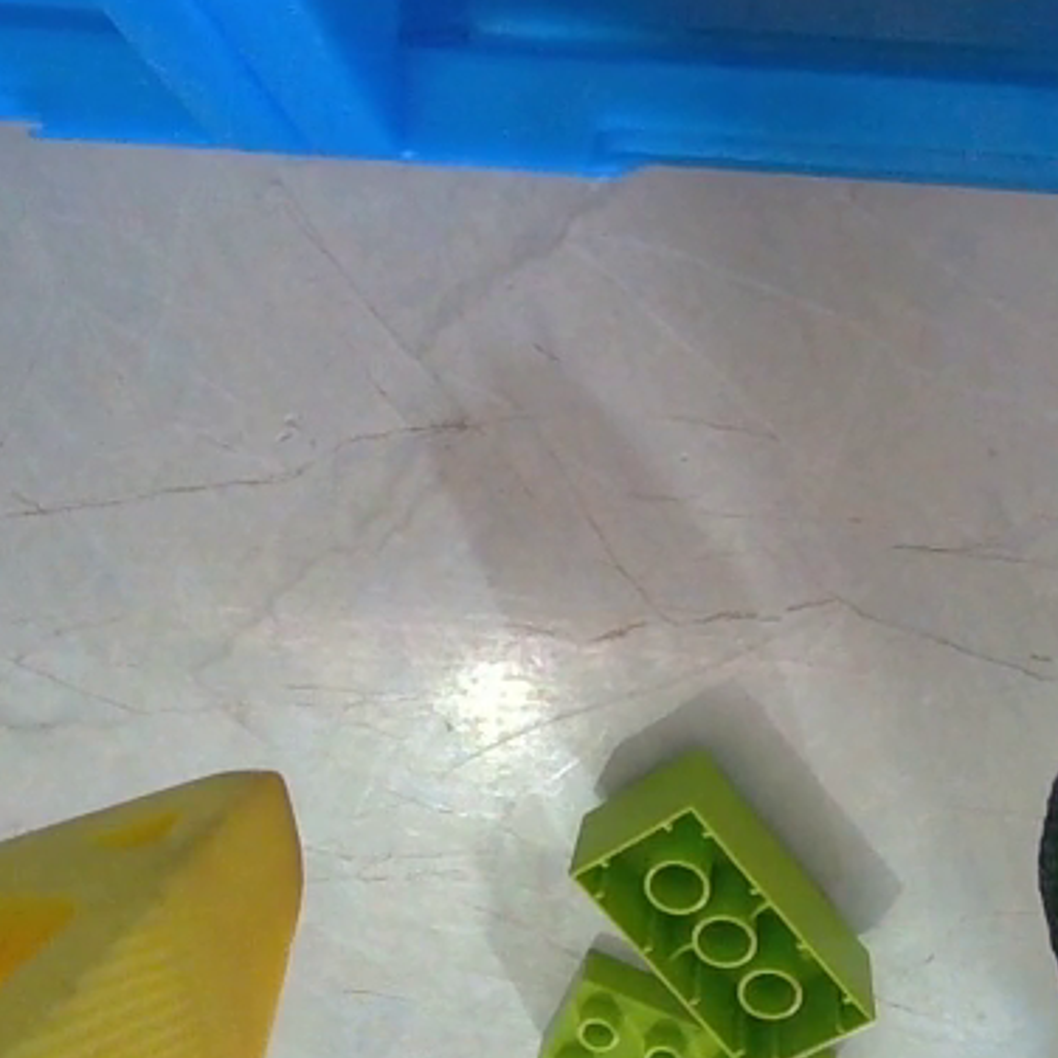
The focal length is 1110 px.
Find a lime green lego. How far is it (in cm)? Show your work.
Pixel: (676, 859)
Edges: (662, 974), (794, 865)
Size in pixels = √((794 − 662)² + (974 − 865)²) = 171 px
Physical size ≈ 3.6 cm
Depth = focal length × physical size / size in pixels = 1110 × 3.6 / 171 = 23.4 cm
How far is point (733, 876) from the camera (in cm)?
22.7
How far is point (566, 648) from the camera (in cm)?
23.2
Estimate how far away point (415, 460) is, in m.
0.22
